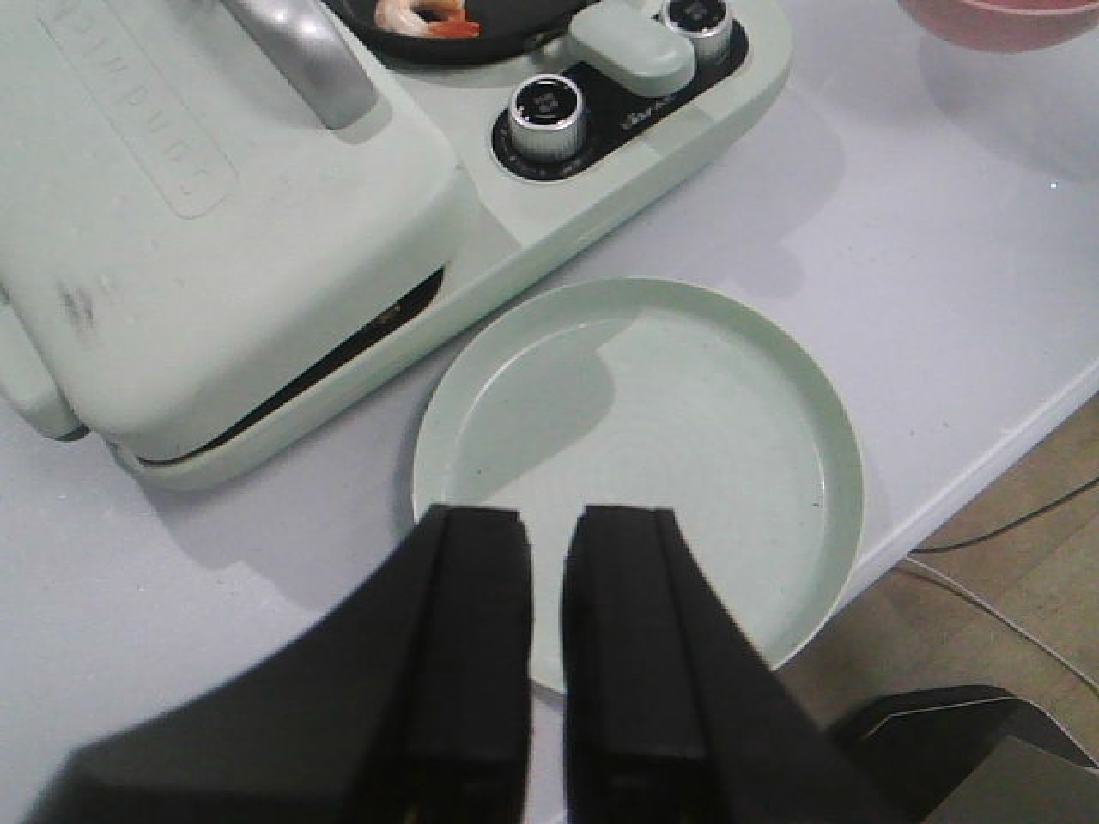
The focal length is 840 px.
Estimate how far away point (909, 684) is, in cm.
108.7
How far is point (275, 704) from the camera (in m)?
0.07
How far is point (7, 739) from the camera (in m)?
0.33
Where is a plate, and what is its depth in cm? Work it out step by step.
Location: (627, 393)
Edge pixels: (413, 503), (859, 454)
Apparent size = √((859 - 413)² + (503 - 454)²) = 449 px
Physical size ≈ 18.5 cm
Depth = focal length × physical size / apparent size = 840 × 18.5 / 449 = 34.6 cm
